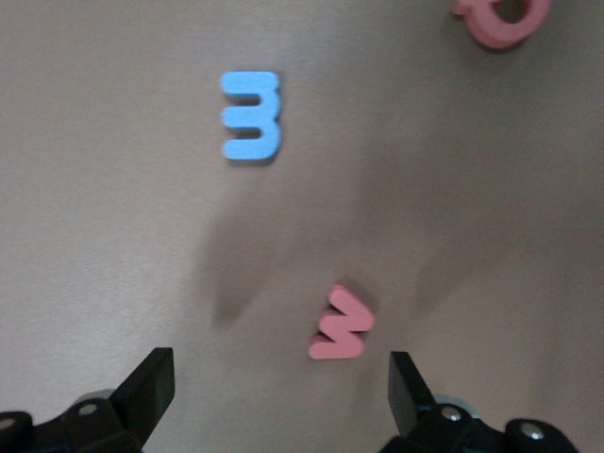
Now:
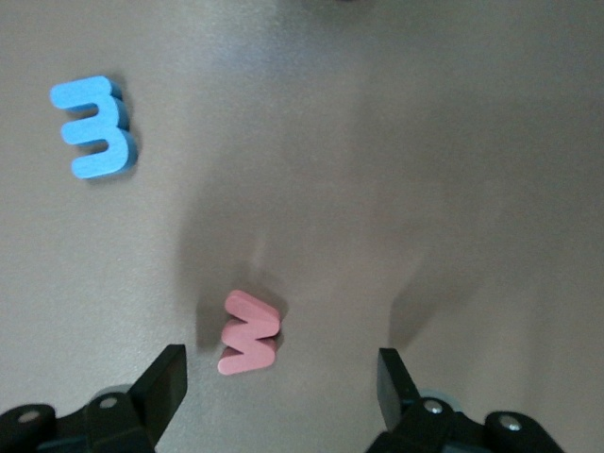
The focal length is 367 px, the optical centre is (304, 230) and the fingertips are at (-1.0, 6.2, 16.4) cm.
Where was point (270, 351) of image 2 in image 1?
[359, 343]
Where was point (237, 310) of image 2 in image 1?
[339, 302]
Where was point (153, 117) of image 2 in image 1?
[301, 116]
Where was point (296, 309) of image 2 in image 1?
[386, 311]
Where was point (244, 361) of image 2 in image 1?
[335, 349]
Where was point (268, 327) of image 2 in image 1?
[362, 323]
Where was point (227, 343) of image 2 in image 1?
[323, 330]
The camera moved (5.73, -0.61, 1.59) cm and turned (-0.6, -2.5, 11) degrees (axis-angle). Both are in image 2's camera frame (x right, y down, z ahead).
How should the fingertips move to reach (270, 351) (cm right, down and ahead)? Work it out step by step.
In image 1: (359, 343)
Lens distortion: small
With the camera's turn undone = (359, 343) rotated by (0.6, 2.5, -11) degrees = (396, 326)
Parallax in x = 396 - 270 = 126 px
Pixels from centre = 396 - 304 = 92 px
Depth = (focal length * move right - pixels from centre * move ahead) / parallax = (367 * 5.73 - 92 * 1.59) / 126 = (2102.91 - 146.28) / 126 = 1956.63 / 126 = 15.5 cm
Right of the camera = (x - centre x) * depth / focal length = (270 - 304) * 15.5 / 367 = -1.4 cm
Down from the camera = (y - centre y) * depth / focal length = (351 - 230) * 15.5 / 367 = 5.1 cm
From the fingertips = (right, down, depth) - fingertips = (-1.4, 5.1, 15.5) - (-1.0, 6.2, 16.4) = (-0.4, -1.1, -0.9) cm
Is that point where the fingertips would close? maybe
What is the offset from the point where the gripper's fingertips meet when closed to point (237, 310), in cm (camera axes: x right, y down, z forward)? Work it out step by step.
In image 1: (339, 302)
Lens distortion: small
With the camera's turn undone = (339, 302) rotated by (0.6, 2.5, -11) degrees = (368, 289)
Parallax in x = 368 - 237 = 131 px
Pixels from centre = 368 - 304 = 64 px
Depth = (focal length * move right - pixels from centre * move ahead) / parallax = (367 * 5.73 - 64 * 1.59) / 131 = (2102.91 - 101.76) / 131 = 2001.15 / 131 = 15.3 cm
Right of the camera = (x - centre x) * depth / focal length = (237 - 304) * 15.3 / 367 = -2.8 cm
Down from the camera = (y - centre y) * depth / focal length = (310 - 230) * 15.3 / 367 = 3.3 cm
From the fingertips = (right, down, depth) - fingertips = (-2.8, 3.3, 15.3) - (-1.0, 6.2, 16.4) = (-1.8, -2.9, -1.1) cm
Is that point where the fingertips would close? no
